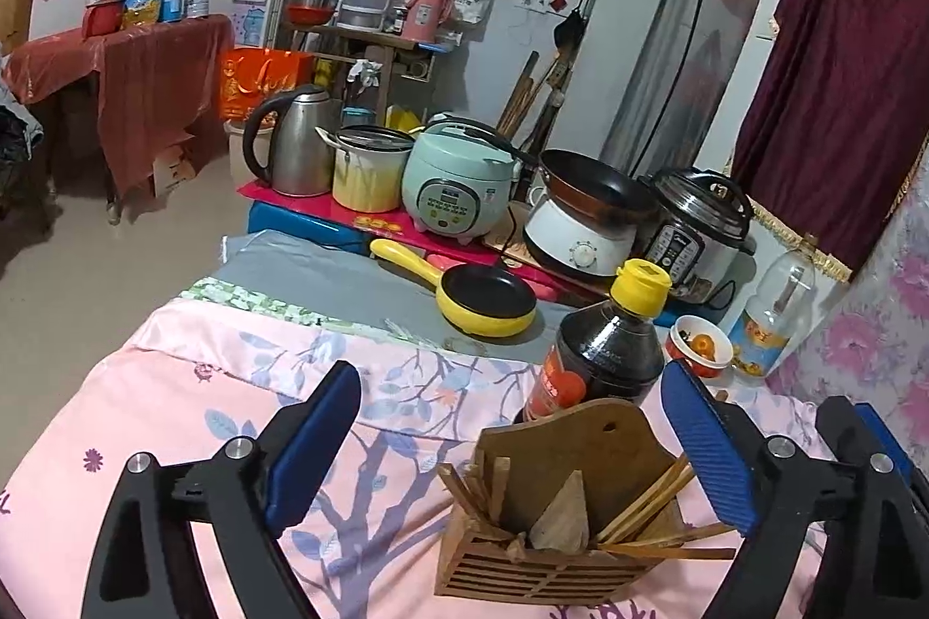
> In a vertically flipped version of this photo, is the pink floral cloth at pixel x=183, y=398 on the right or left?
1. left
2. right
1
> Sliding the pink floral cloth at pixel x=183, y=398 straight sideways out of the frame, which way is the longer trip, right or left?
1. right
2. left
1
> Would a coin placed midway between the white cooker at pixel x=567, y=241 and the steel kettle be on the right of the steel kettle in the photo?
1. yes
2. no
1
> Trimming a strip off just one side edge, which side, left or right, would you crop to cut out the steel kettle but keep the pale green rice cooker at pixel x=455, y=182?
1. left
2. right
1
